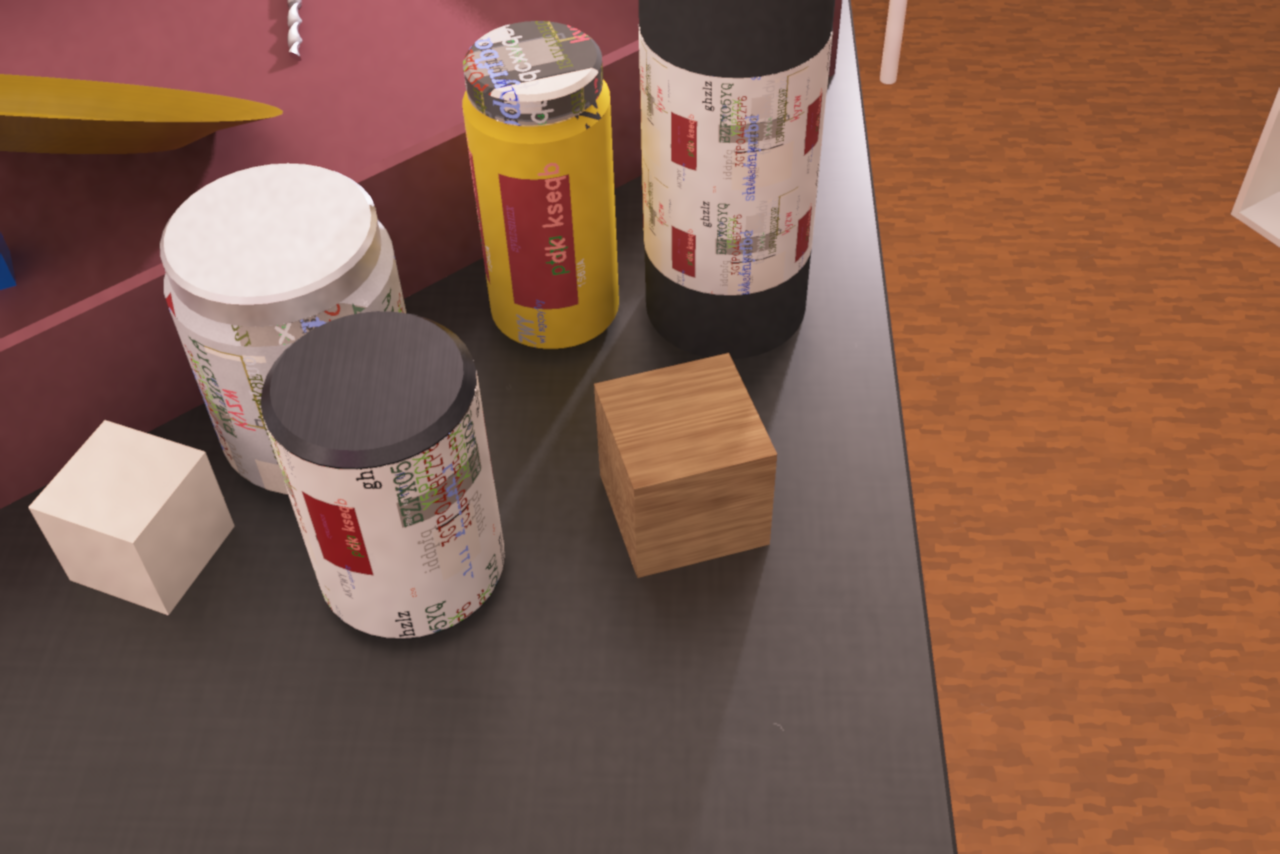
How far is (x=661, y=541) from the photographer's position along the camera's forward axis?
531mm

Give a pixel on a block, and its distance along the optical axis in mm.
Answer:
[134, 516], 511 mm

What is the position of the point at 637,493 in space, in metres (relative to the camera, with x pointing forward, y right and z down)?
(0.505, -0.001, 0.025)

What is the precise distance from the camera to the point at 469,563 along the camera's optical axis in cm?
50.9

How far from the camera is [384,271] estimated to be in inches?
20.77

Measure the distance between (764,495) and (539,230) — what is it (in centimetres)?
14.7

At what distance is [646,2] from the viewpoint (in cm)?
51.4

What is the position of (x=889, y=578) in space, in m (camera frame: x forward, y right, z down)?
(0.542, 0.099, 0.060)

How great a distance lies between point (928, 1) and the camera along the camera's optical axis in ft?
8.27

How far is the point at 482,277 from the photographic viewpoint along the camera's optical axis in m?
0.67

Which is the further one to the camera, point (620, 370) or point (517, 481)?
point (620, 370)

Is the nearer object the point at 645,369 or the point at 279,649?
the point at 279,649

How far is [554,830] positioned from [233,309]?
21.8 cm

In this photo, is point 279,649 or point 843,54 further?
point 843,54

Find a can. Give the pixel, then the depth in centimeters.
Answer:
(388, 470), 45.0 centimeters

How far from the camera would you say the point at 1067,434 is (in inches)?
71.30

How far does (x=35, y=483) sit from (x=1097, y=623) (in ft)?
4.34

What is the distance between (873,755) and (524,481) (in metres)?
0.18

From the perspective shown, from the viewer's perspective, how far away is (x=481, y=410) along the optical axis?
0.48 metres
